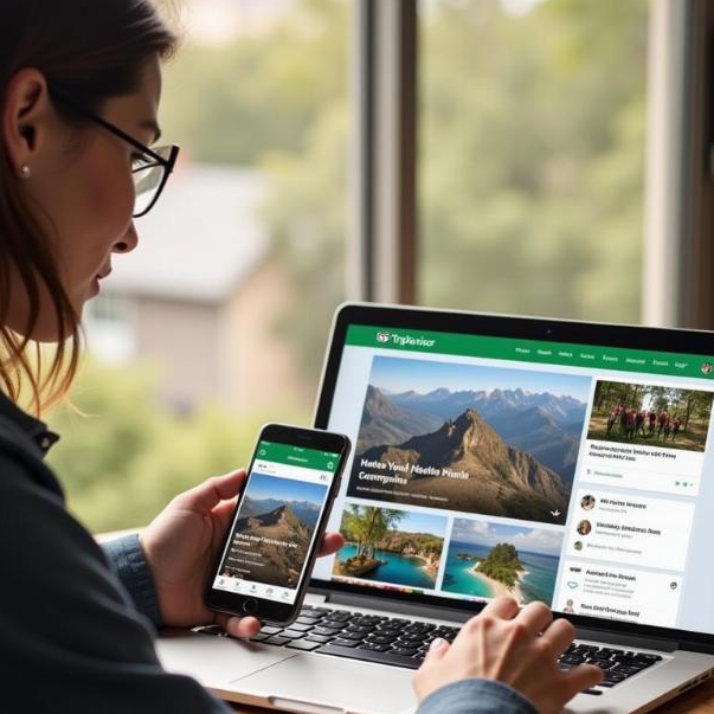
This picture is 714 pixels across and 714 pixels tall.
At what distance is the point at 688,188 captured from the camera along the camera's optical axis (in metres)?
2.79

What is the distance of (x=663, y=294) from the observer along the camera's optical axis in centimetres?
285

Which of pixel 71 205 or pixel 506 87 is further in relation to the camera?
pixel 506 87

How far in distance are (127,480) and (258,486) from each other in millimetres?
1341

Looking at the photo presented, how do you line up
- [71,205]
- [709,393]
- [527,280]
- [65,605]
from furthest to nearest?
[527,280] > [709,393] > [71,205] > [65,605]

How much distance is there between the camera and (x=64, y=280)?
0.87m

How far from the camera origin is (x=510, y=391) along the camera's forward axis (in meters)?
1.22

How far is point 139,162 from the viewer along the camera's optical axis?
3.06 ft

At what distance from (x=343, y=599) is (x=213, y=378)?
4.83 ft

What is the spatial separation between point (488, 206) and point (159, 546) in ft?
5.33

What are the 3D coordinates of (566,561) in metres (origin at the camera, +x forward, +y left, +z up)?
(1.15, -0.18, -0.18)

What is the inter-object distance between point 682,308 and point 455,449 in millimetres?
1742

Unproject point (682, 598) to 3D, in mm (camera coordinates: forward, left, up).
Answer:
(1108, -275, -204)

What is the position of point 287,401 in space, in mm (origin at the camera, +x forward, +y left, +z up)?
(2578, 138, -89)

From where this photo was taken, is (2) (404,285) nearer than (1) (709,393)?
No

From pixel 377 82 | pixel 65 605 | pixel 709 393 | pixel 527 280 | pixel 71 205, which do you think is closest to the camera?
pixel 65 605

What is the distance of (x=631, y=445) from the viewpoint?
116 cm

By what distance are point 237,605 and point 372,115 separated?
1366 mm

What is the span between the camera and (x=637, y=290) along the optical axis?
2.91m

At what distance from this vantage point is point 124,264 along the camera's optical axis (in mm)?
2573

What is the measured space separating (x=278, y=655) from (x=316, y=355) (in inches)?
59.2

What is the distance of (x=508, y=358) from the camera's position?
1229mm

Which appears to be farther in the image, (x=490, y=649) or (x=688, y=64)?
(x=688, y=64)
